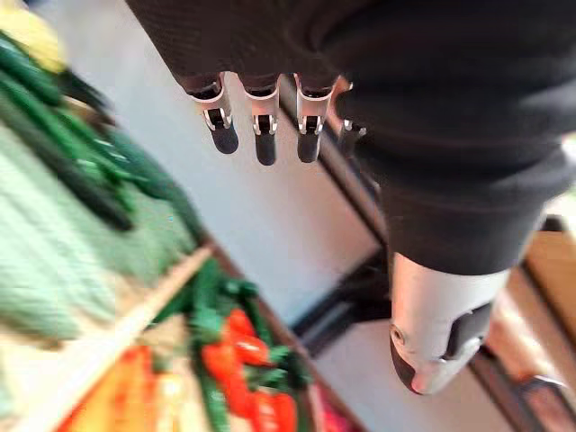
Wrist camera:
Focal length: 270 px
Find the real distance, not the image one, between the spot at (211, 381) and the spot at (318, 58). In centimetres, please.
38.7
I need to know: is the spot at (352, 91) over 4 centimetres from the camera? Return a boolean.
True
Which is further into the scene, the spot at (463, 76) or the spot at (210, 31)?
spot at (210, 31)
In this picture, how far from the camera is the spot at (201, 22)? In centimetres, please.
6.9
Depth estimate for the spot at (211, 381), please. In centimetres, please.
35.0
